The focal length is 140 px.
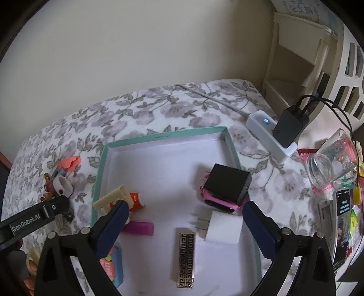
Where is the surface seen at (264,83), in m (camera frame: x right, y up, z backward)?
(0.288, 0.273, -0.384)

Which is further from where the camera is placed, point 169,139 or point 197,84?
point 197,84

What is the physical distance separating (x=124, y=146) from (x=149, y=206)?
0.12m

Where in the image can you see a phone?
[342,225]

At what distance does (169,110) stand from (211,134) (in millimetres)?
124

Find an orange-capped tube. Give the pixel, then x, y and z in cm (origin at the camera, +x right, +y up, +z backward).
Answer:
(137, 199), at (-6.7, -5.5, -18.4)

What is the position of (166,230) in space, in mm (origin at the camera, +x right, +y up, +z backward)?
(-24, -98, -179)

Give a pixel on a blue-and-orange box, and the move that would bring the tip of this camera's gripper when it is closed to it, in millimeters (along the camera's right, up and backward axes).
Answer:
(114,264), offset (-99, -108, -7)

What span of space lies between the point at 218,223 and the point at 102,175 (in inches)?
7.90

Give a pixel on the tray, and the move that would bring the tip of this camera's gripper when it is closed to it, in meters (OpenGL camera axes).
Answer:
(164,137), offset (-0.037, 0.076, -0.115)

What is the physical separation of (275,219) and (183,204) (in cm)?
14.7

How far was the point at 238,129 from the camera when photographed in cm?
26.6

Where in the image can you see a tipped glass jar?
(330, 164)

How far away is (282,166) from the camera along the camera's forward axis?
214 millimetres

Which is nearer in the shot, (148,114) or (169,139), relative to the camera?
(169,139)

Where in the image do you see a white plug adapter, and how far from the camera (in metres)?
[224,226], 0.151 metres

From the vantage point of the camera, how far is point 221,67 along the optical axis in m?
0.36

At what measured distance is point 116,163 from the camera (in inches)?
9.66

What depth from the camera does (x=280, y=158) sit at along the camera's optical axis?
0.698ft

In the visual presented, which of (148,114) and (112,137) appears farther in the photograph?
(148,114)

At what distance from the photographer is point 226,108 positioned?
0.30 meters

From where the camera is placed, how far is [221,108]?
0.30m

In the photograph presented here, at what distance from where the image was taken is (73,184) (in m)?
0.23
